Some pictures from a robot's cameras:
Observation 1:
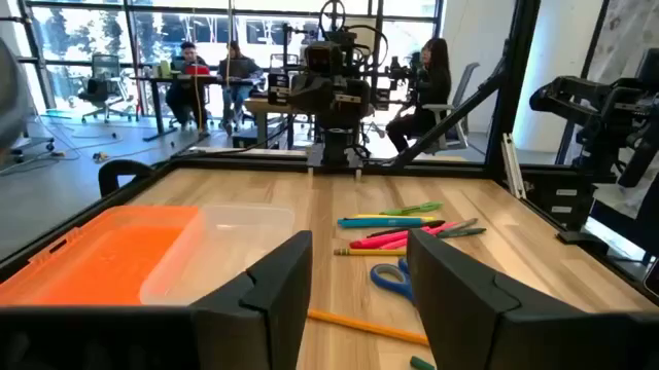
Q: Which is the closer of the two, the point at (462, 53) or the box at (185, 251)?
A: The box at (185, 251).
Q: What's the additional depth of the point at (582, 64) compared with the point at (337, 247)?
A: 2.20 metres.
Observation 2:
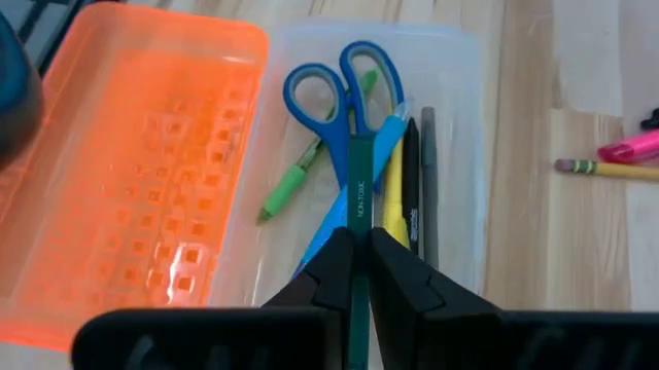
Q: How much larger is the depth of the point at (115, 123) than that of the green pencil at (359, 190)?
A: 0.14 metres.
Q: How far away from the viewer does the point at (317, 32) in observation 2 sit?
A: 0.26 metres.
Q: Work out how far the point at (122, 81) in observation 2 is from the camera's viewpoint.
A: 0.25 metres.
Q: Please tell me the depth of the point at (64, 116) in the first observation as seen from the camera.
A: 4.04 metres.
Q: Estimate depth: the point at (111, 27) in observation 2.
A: 0.24 metres.
